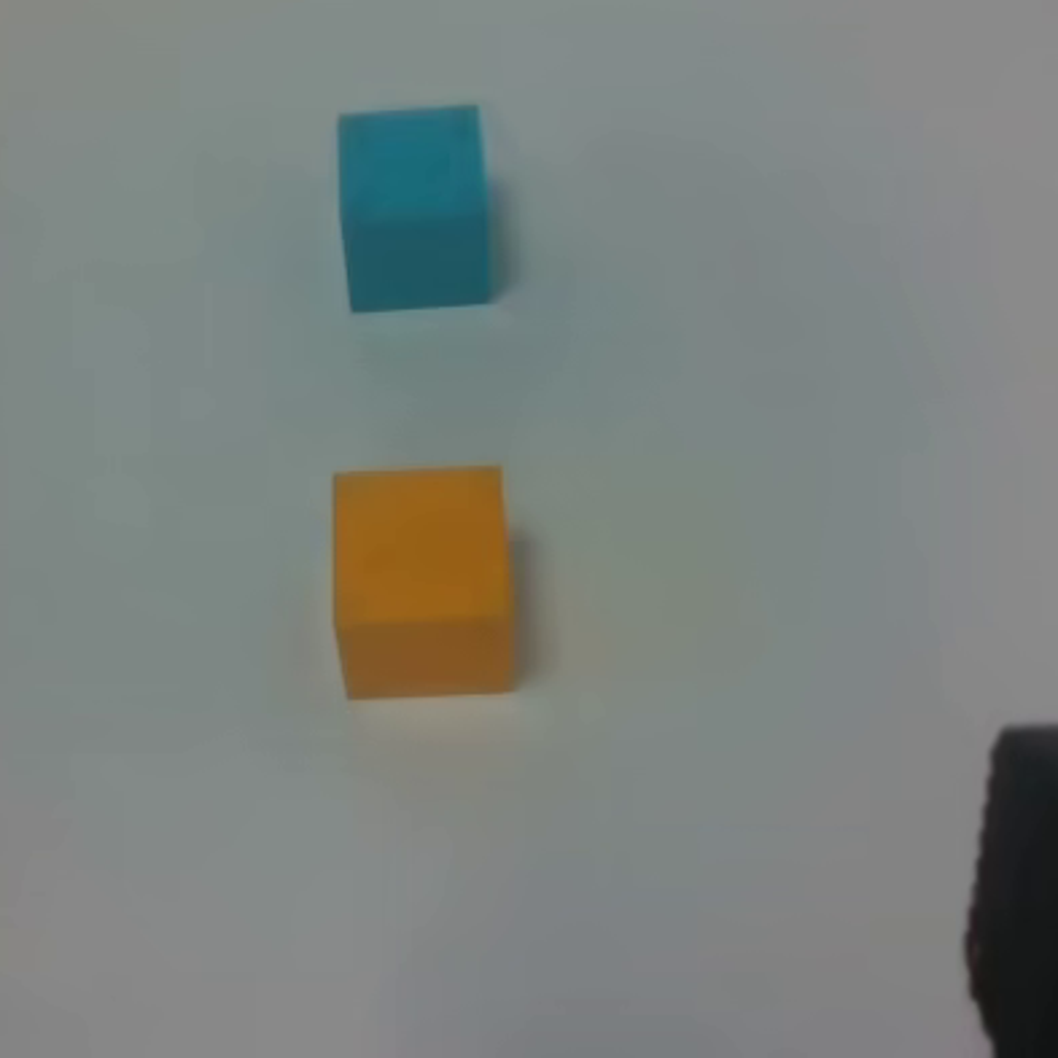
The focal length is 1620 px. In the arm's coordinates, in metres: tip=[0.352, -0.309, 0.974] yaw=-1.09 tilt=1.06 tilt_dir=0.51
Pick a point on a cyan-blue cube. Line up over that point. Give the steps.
Cyan-blue cube: pixel (413, 205)
Going straight down, the gripper lands: below the picture
Offset right in the picture ≈ 0.003 m
Offset up in the picture ≈ 0.263 m
Picture right, in the arm's axes = (cos(yaw), sin(yaw)) = (cos(-1.09), sin(-1.09)) = (0.462, -0.887)
Picture up, in the arm's axes = (-sin(yaw), cos(yaw)) = (0.887, 0.462)
Move = offset right × picture right + offset up × picture up = 0.003 × (0.462, -0.887) + 0.263 × (0.887, 0.462) = (0.235, 0.119) m
Target = tip + move = (0.352, -0.309) + (0.235, 0.119) = (0.587, -0.190) m
Distance to move = √(0.235² + 0.119²) = 0.263 m
Lined up before moving (within 0.02 m)? 0.263 ≥ 0.02, so no
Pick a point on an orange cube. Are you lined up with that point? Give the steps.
Orange cube: pixel (426, 582)
Going straight down, the gripper lands: below the picture
Offset right in the picture ≈ 0.002 m
Offset up in the picture ≈ 0.147 m
Picture right, in the arm's axes = (cos(yaw), sin(yaw)) = (cos(-1.09), sin(-1.09)) = (0.462, -0.887)
Picture up, in the arm's axes = (-sin(yaw), cos(yaw)) = (0.887, 0.462)
Move = offset right × picture right + offset up × picture up = 0.002 × (0.462, -0.887) + 0.147 × (0.887, 0.462) = (0.131, 0.066) m
Target = tip + move = (0.352, -0.309) + (0.131, 0.066) = (0.483, -0.243) m
Distance to move = √(0.131² + 0.066²) = 0.147 m
Lined up (within 0.02 m)? 0.147 ≥ 0.02, so no
